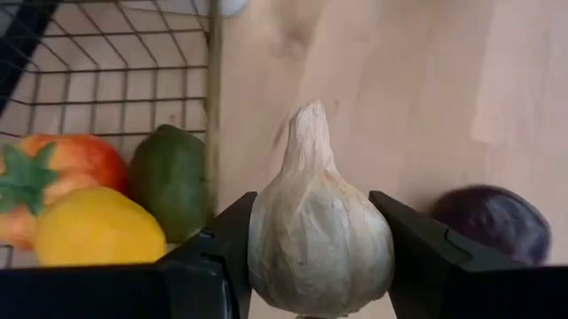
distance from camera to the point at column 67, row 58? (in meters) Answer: 0.247 m
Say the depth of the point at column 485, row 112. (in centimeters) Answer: 22.8 cm
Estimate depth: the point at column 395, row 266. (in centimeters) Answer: 8.0 cm
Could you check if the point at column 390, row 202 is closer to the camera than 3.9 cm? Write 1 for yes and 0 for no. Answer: 0
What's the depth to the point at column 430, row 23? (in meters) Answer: 0.248 m
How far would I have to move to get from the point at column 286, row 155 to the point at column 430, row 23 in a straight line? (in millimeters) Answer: 227 mm
